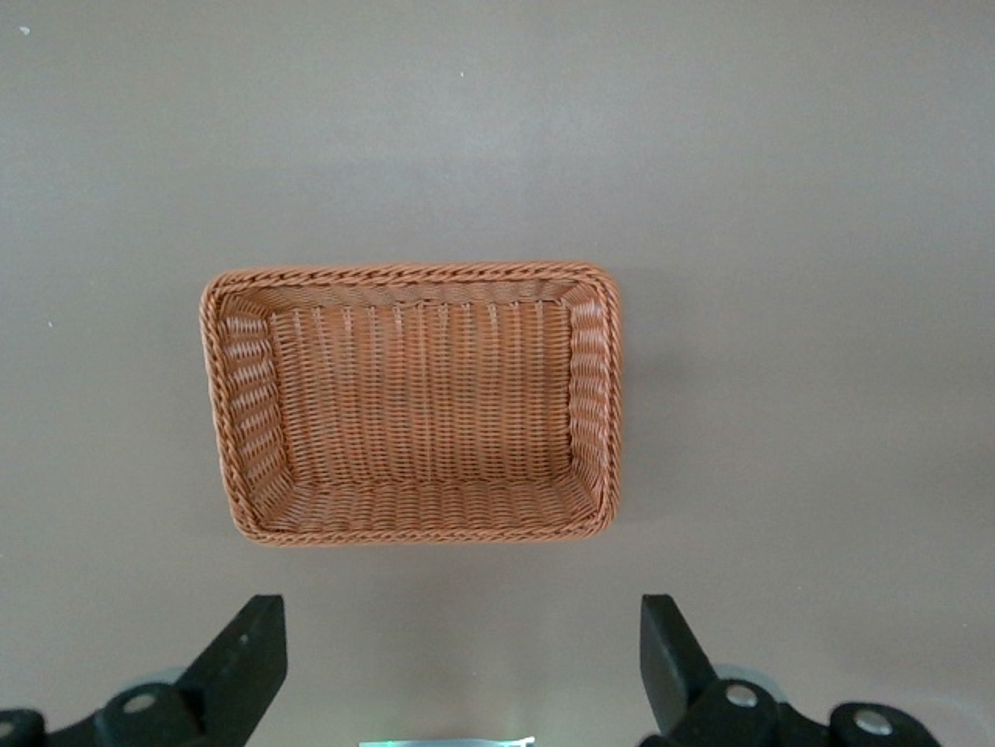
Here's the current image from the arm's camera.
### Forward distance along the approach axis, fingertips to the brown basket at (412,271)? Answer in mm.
331

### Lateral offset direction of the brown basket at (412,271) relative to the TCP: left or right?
left

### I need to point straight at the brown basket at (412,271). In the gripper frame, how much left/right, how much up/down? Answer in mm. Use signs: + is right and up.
[-62, 121]

